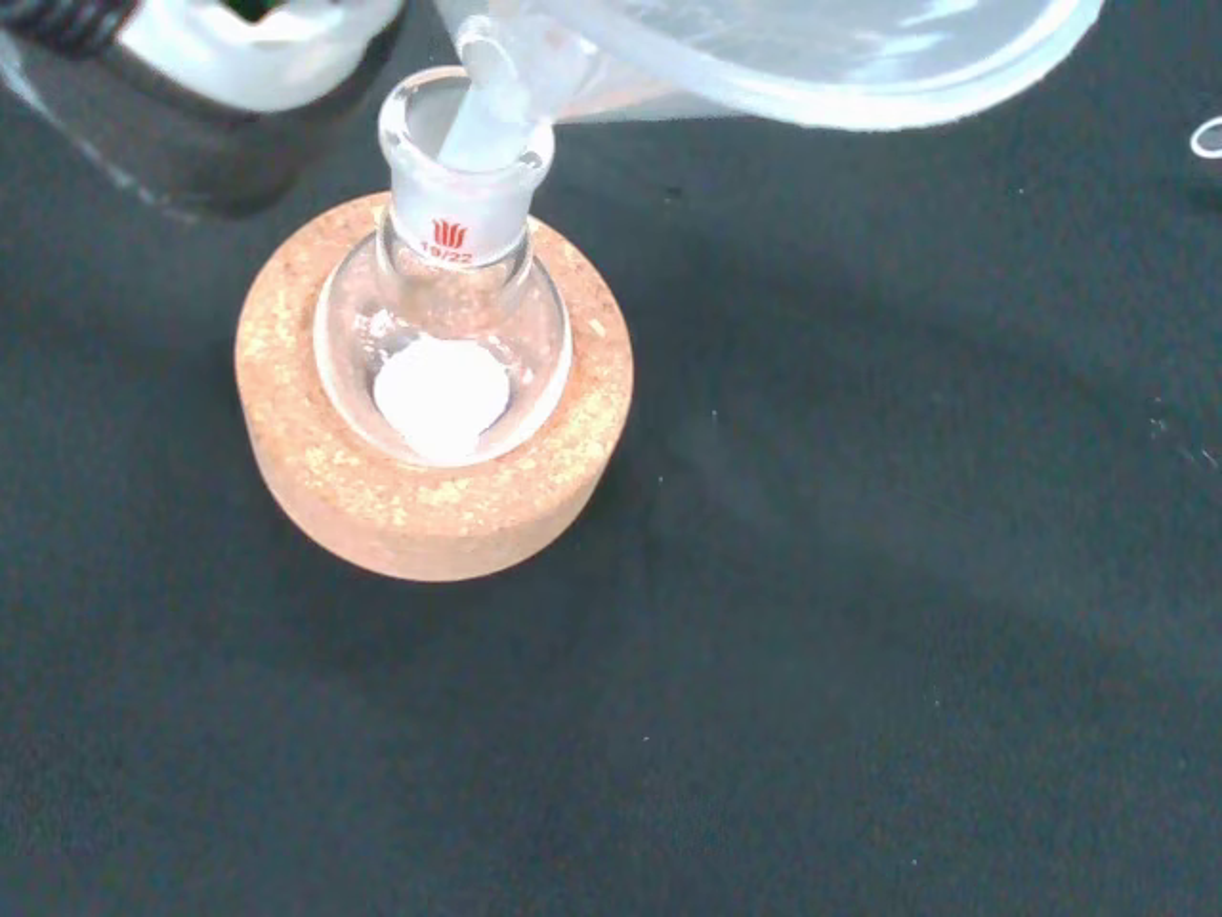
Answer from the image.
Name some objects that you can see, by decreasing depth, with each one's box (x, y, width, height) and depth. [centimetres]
- white powder: [372, 336, 138, 126]; 22.6 cm
- round cork ring: [235, 193, 399, 390]; 22.2 cm
- clear glass flask: [313, 67, 260, 401]; 21.6 cm

